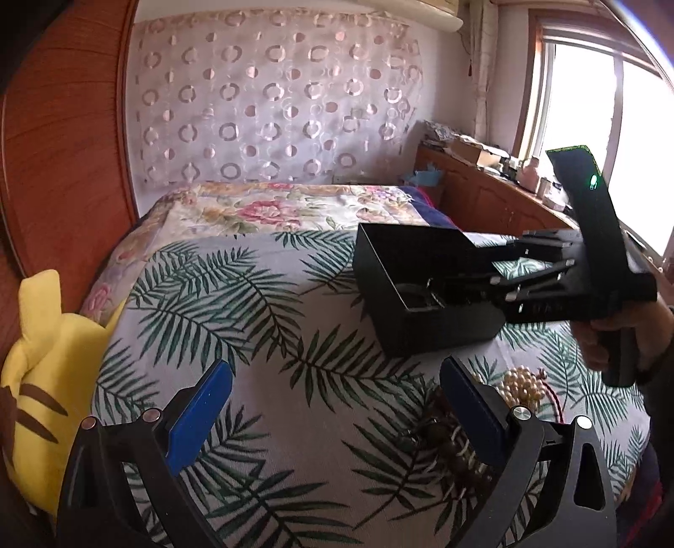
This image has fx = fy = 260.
Between the point at <498, 128> and the point at <221, 334>, what's closest to the camera?
point at <221, 334>
how far away is the point at <160, 137> from the camera in this shot
Give it in centimetres. Just the number.
137.5
Next: the point at <244, 119> or the point at <372, 492>, which is closer to the camera?
point at <372, 492>
